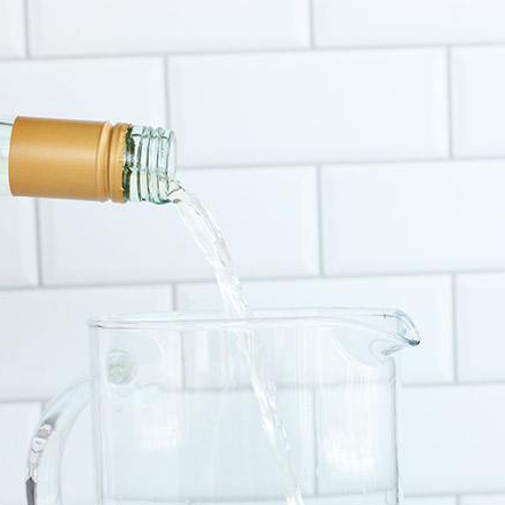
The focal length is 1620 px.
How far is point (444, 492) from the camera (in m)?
0.97
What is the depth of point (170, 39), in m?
0.93
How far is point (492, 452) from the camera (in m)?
0.97
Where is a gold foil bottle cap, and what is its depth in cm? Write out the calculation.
Position in the image: (66, 159)
Opposite edges: (9, 155), (121, 163)
Span in the image = sqrt((121 - 9)^2 + (163 - 155)^2) = 112 px
Actual span ≈ 4.8 cm
Depth = focal length * actual span / span in the image = 1620 * 4.8 / 112 = 69.4 cm
